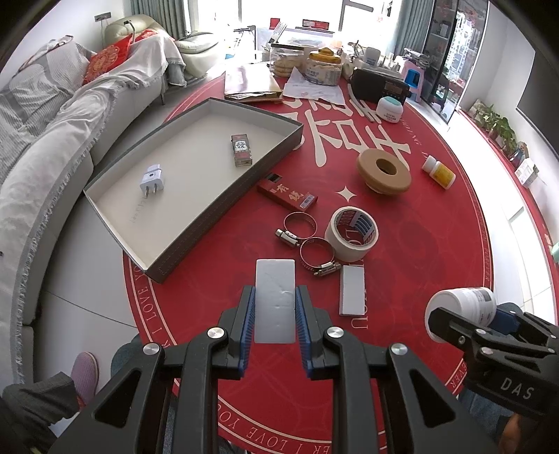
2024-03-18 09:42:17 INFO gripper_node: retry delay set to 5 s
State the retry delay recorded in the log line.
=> The retry delay is 5 s.
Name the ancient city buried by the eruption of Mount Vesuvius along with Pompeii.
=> Herculaneum
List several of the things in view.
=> Tray, tape rolls, hose clamps, plug, jars, papers, sofa, plants
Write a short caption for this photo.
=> A robotic gripper reaches over a red table scattered with household odds and ends.
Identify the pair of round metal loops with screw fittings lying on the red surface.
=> They are metal hose clamps.
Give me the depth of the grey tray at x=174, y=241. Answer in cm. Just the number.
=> 18.2
